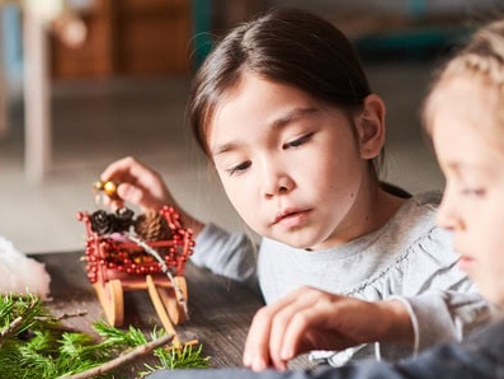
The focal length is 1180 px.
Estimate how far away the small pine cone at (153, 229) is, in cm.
139.5
